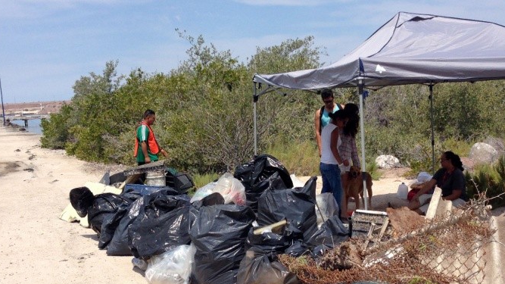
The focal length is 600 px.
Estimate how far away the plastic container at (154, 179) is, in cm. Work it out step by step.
Endpoints: (145, 177), (165, 177)
Actual span ≈ 29.0 cm
Span in pixels = 165 - 145 = 20 px
Depth = focal length * actual span / span in pixels = 600 * 29.0 / 20 = 870.0 cm
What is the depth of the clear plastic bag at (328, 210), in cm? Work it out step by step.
Endpoints: (321, 193), (321, 224)
Actual span ≈ 34.3 cm
Span in pixels = 224 - 193 = 31 px
Depth = focal length * actual span / span in pixels = 600 * 34.3 / 31 = 663.9 cm
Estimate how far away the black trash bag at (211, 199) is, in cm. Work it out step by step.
Endpoints: (194, 201), (224, 198)
Actual span ≈ 32.6 cm
Span in pixels = sqrt((224 - 194)^2 + (201 - 198)^2) = 30 px
Depth = focal length * actual span / span in pixels = 600 * 32.6 / 30 = 652.0 cm
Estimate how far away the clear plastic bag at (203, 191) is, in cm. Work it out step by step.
Endpoints: (190, 200), (215, 185)
Actual span ≈ 36.3 cm
Span in pixels = sqrt((215 - 190)^2 + (200 - 185)^2) = 29 px
Depth = focal length * actual span / span in pixels = 600 * 36.3 / 29 = 751.0 cm
